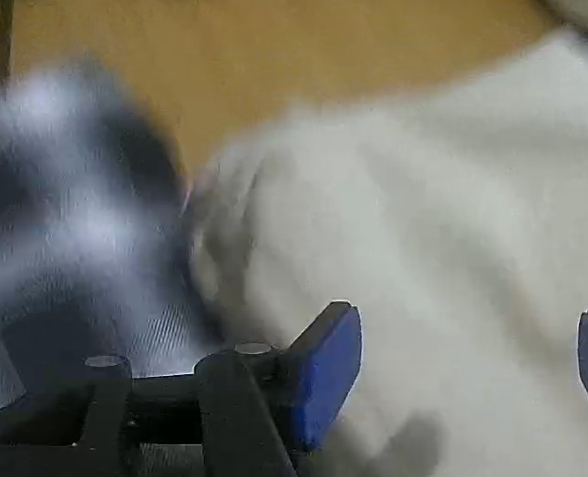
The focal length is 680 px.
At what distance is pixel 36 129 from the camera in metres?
0.23

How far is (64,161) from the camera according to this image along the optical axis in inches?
8.86

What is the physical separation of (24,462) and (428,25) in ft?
4.86

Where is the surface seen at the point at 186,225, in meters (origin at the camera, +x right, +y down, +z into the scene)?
(-0.038, -0.004, 0.241)

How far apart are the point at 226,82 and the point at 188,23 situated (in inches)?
6.27

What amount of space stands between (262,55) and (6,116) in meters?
1.07

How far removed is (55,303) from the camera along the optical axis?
19.6 centimetres

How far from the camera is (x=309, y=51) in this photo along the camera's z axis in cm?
129.4

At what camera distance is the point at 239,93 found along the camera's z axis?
119.2 centimetres

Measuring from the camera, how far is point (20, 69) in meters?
1.09

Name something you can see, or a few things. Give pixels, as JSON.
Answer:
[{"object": "cream garment", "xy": [468, 199]}]

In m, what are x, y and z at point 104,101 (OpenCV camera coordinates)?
(-0.073, -0.049, 0.249)

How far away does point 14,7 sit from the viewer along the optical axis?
45.36 inches

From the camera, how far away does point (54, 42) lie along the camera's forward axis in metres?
1.14

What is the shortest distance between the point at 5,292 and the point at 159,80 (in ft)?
3.35
